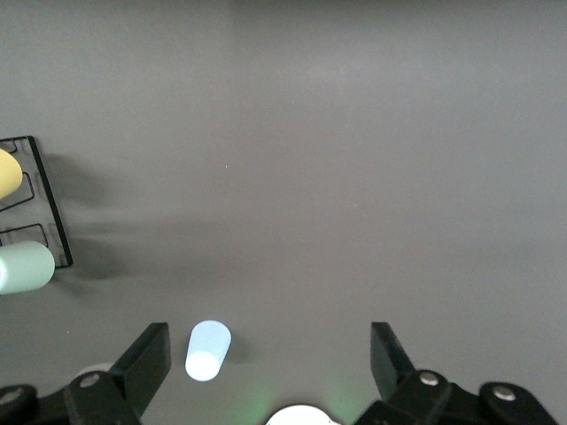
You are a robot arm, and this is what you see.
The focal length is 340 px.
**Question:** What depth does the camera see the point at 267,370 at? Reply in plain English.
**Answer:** In this image, the depth of the point at 267,370 is roughly 685 millimeters.

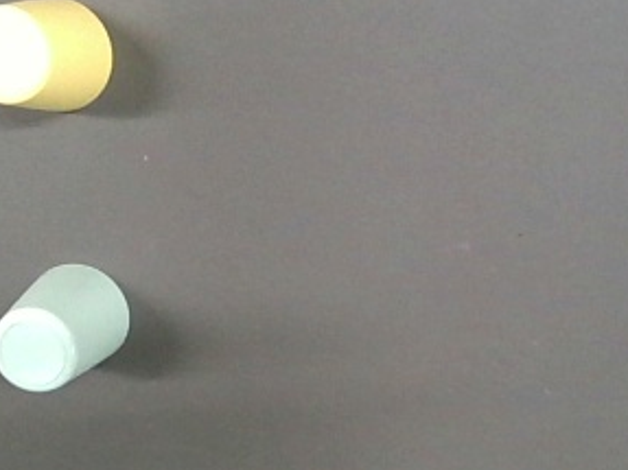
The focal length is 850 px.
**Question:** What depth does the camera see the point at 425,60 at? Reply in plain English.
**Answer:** In this image, the depth of the point at 425,60 is roughly 564 millimeters.

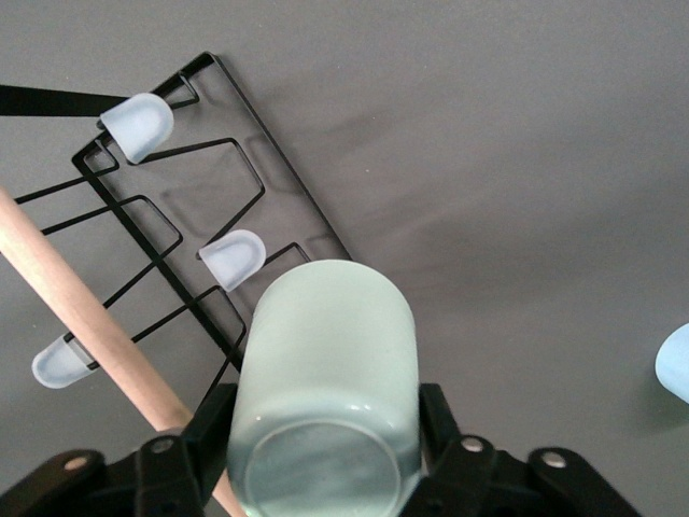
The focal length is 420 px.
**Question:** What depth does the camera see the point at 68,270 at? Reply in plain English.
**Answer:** In this image, the depth of the point at 68,270 is roughly 153 millimeters.

